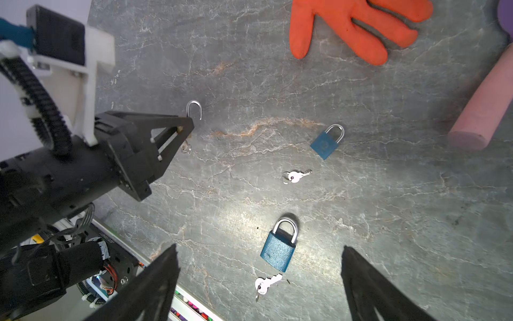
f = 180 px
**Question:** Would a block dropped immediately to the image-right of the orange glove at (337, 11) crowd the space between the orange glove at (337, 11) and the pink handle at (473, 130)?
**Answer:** yes

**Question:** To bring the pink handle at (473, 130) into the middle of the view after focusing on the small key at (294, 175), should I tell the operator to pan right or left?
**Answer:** right

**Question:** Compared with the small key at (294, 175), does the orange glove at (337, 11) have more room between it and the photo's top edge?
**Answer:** no

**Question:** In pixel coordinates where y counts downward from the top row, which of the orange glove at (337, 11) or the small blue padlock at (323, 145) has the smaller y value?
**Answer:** the orange glove

